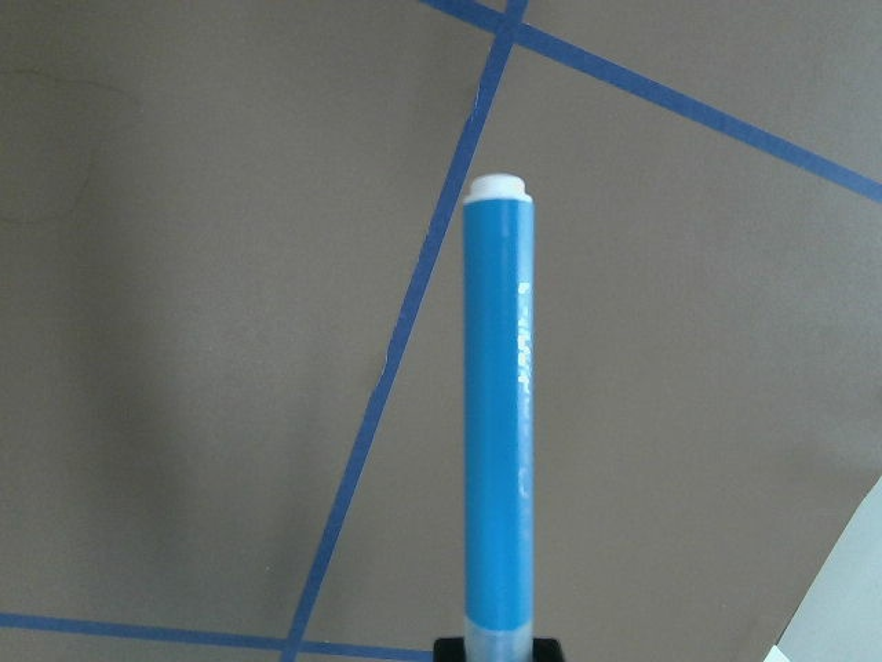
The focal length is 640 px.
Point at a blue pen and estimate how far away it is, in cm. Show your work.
Pixel: (498, 210)
Opposite edges: (465, 417), (532, 417)
Size in the image = 532 - 465 = 67 px
Actual size ≈ 1.4 cm
Depth = focal length * actual size / size in the image = 640 * 1.4 / 67 = 13.4 cm
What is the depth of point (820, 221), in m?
0.408
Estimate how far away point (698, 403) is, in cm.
44.0
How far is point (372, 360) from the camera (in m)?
0.374
